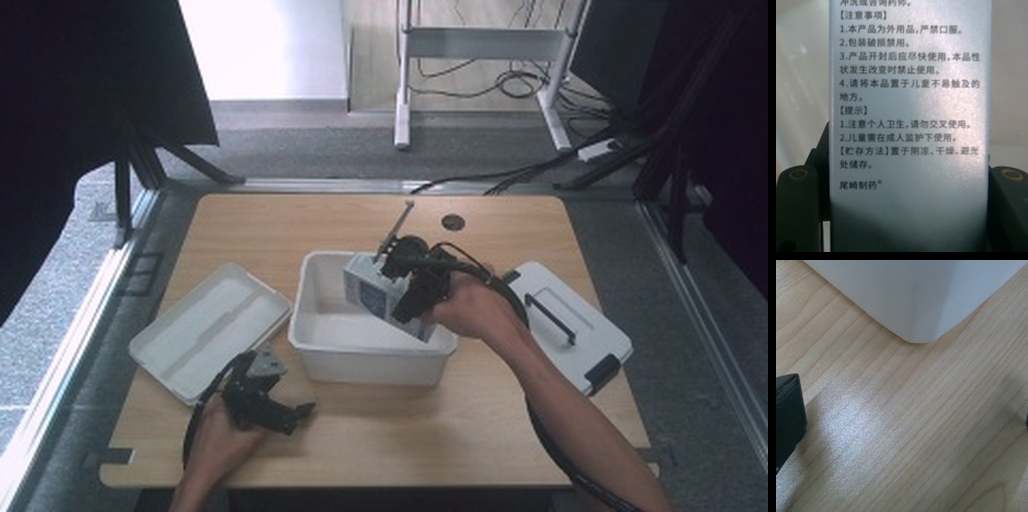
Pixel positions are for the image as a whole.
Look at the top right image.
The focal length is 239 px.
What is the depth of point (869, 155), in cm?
6.4
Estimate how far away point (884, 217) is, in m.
0.065
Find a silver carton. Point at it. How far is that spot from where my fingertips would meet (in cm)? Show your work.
Where the fingertips would meet: pixel (887, 134), depth ≈ 11.2 cm
Silver carton: pixel (908, 121), depth ≈ 6.4 cm
Forward = object depth − fingertip depth = 6.4 − 11.2 = -4.8 cm
Right of the fingertips ≈ 0.2 cm
Down from the fingertips ≈ -0.6 cm
Distance = √(forward² + right² + down²) = √((-4.8)² + 0.2² + (-0.6)²) = 4.8 cm
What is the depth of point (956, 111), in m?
0.064
